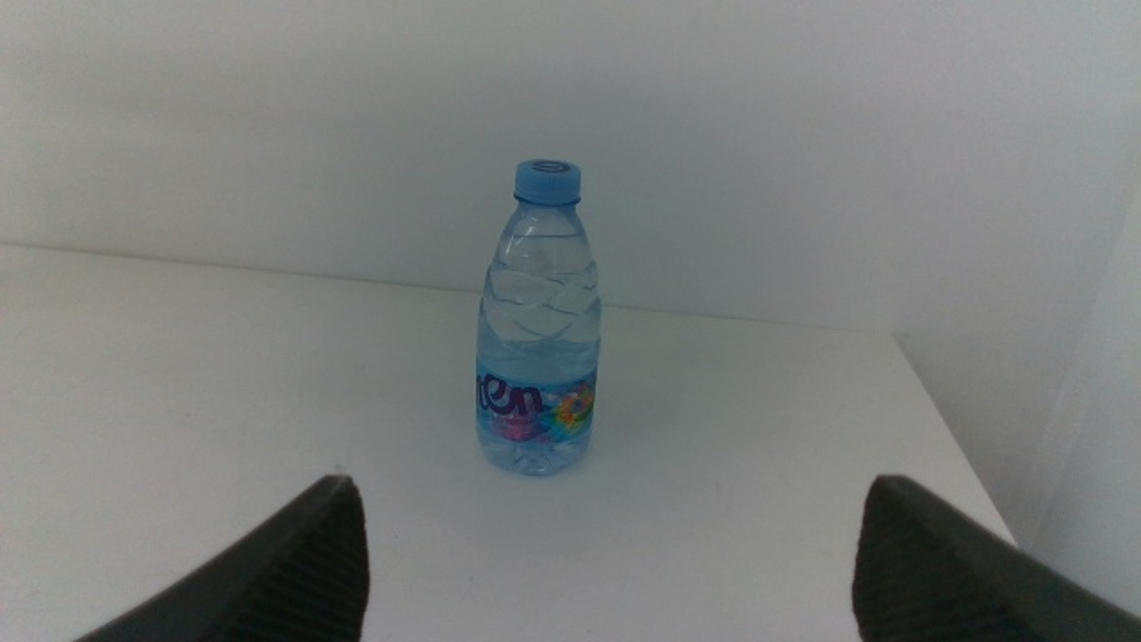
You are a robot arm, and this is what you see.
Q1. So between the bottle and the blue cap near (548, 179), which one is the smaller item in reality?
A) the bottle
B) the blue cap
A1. B

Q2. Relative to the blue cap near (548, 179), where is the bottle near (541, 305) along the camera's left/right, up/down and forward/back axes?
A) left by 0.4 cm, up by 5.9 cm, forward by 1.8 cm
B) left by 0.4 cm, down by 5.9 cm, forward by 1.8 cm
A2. B

